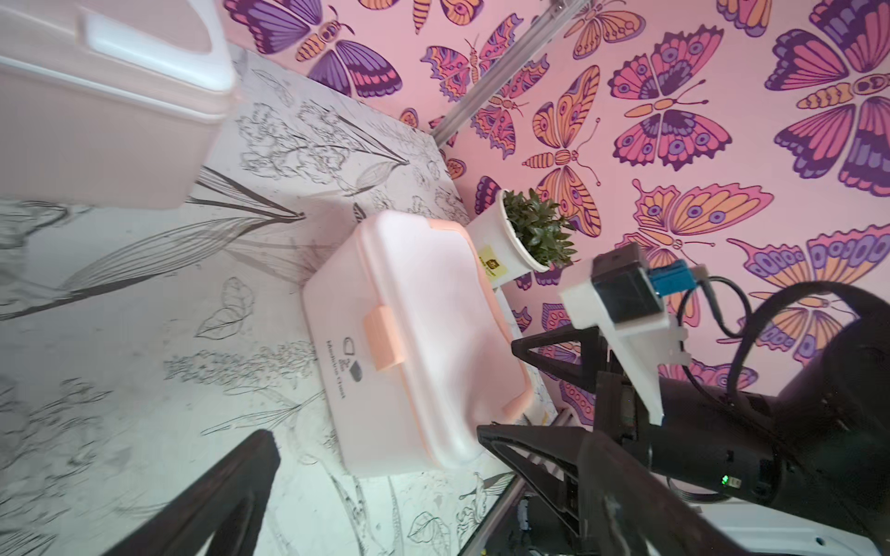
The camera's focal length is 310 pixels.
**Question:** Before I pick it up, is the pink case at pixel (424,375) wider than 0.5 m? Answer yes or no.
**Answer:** no

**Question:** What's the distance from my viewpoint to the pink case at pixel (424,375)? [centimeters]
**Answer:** The depth is 23.8 cm.

